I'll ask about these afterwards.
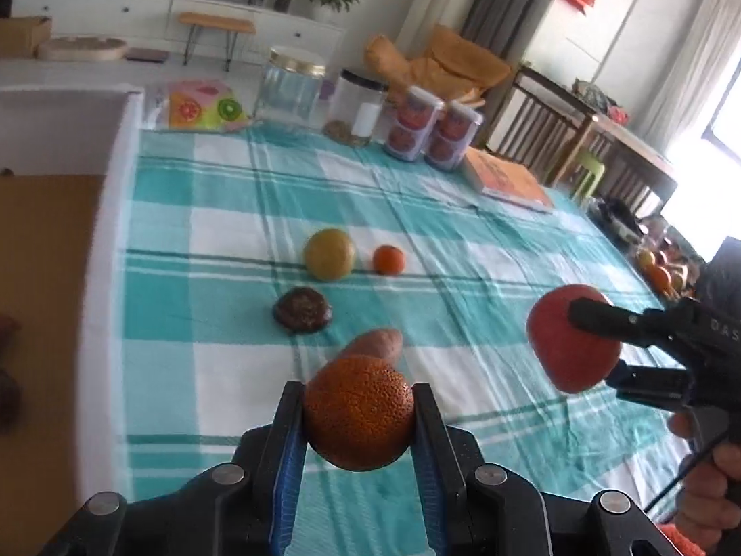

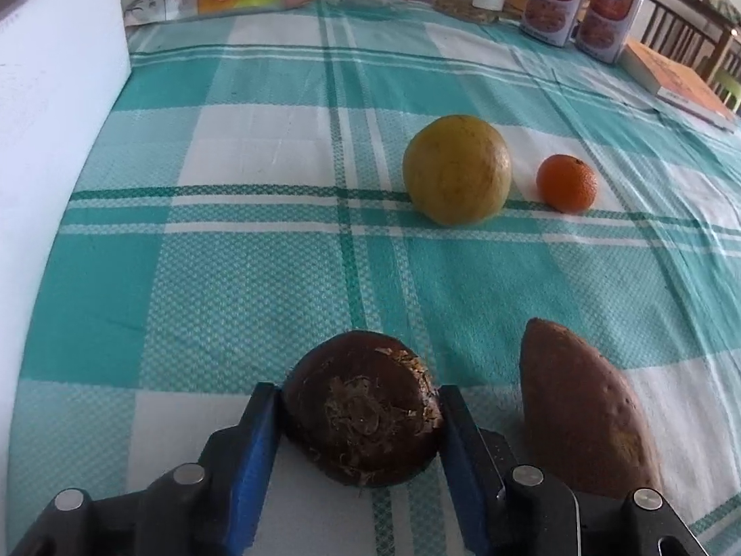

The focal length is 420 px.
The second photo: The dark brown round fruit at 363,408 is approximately 44 mm in width.
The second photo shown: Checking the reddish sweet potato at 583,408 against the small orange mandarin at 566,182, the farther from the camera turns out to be the small orange mandarin.
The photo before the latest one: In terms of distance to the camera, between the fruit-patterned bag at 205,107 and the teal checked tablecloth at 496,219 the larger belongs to the teal checked tablecloth.
